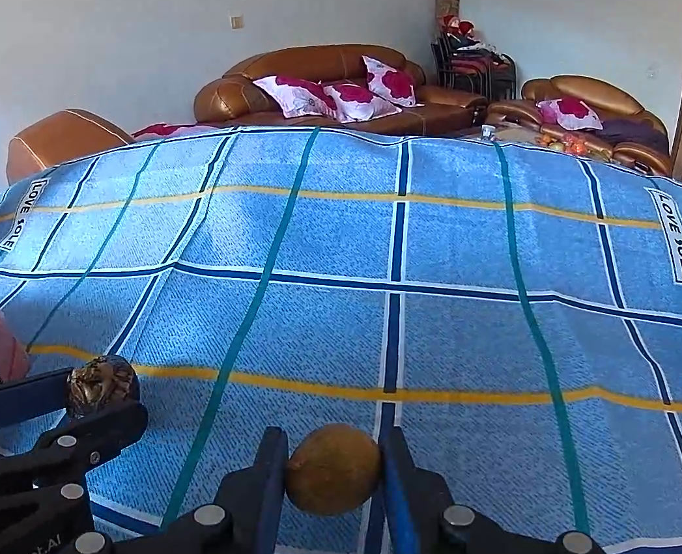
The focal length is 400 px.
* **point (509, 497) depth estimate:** 12.4 centimetres
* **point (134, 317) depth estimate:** 22.2 centimetres
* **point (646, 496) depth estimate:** 11.1 centimetres
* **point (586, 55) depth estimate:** 282.4 centimetres
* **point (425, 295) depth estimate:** 22.7 centimetres
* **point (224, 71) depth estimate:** 235.1 centimetres
